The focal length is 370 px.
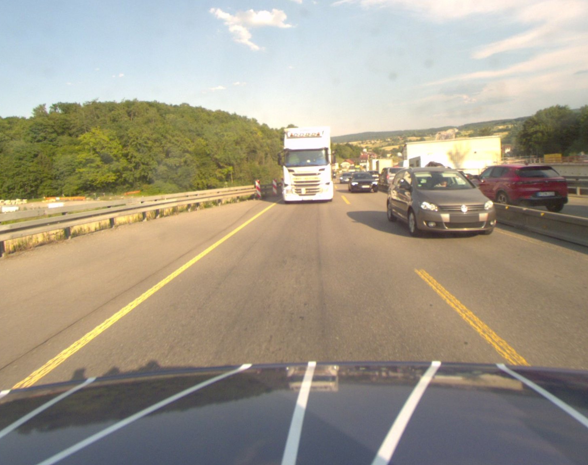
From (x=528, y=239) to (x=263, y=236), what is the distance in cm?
623

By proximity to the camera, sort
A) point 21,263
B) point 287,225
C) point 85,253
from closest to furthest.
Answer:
point 21,263 < point 85,253 < point 287,225

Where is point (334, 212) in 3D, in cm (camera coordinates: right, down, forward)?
(162, -84, 1468)

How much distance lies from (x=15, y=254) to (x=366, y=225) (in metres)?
8.70

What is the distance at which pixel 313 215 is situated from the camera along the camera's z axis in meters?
14.2

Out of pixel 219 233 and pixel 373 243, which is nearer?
pixel 373 243

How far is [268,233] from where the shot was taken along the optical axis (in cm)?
1038

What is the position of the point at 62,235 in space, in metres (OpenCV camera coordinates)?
(-6.06, 0.03, 10.08)

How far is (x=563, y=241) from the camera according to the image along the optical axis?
23.2ft

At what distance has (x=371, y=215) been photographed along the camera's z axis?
13074 mm

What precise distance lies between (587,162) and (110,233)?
237 ft

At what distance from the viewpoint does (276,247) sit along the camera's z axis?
8.39 m

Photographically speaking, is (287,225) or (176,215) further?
(176,215)

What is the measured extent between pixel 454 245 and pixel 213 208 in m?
13.2

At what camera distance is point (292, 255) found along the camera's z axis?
756 centimetres

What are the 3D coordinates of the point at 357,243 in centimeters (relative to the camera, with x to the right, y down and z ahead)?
(145, 21, 838)

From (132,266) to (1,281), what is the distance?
198 centimetres

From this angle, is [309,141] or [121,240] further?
[309,141]

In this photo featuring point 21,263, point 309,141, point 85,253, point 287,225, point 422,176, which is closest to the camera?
point 21,263

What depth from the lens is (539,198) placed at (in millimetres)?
10063

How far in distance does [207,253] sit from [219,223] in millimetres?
4767

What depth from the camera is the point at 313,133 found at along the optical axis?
17843 mm

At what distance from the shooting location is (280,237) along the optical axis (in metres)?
9.69
